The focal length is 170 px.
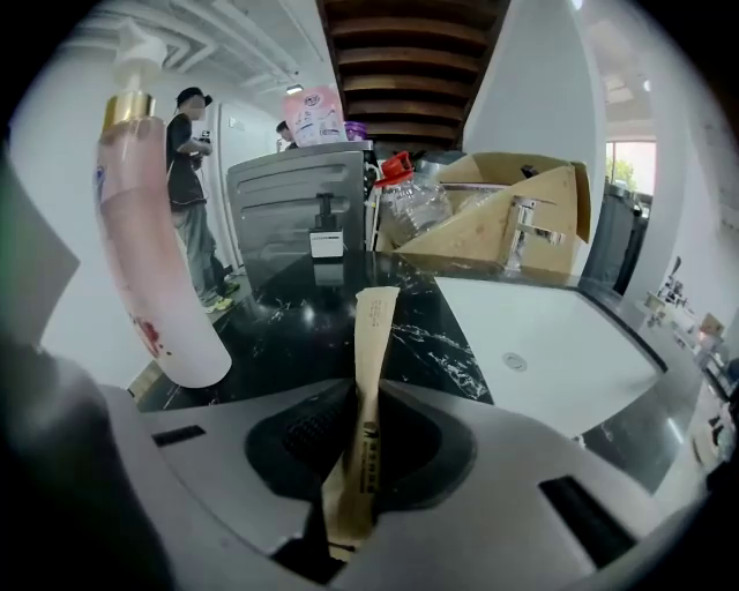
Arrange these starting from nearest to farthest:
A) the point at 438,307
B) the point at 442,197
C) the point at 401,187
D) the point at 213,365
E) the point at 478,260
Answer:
the point at 213,365 < the point at 438,307 < the point at 478,260 < the point at 401,187 < the point at 442,197

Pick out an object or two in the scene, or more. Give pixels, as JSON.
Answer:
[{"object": "white sink basin", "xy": [544, 336]}, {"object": "long tan paper packet", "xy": [373, 346]}, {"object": "pink pump bottle", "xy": [157, 267]}]

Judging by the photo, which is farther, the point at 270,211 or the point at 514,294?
the point at 270,211

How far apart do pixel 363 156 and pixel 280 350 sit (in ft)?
1.73

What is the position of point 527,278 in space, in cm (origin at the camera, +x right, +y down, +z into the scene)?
(37.5, -3.7, 33.2)

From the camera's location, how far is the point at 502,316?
21.5 cm

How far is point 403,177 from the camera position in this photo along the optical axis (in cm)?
41.0

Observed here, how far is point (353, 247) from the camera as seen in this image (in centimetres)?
55.9

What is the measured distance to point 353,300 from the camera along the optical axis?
23.1cm

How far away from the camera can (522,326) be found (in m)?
0.20

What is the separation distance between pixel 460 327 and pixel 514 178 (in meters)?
0.68

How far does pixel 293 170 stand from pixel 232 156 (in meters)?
2.16

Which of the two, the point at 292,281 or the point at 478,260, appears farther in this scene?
the point at 478,260

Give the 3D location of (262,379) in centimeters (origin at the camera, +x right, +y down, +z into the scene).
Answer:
(-8.6, 6.9, 12.0)

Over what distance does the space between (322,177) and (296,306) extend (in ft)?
1.45

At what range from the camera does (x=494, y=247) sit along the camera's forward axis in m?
0.39

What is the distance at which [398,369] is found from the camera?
0.13 meters

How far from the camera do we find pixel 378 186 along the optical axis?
45.0 centimetres
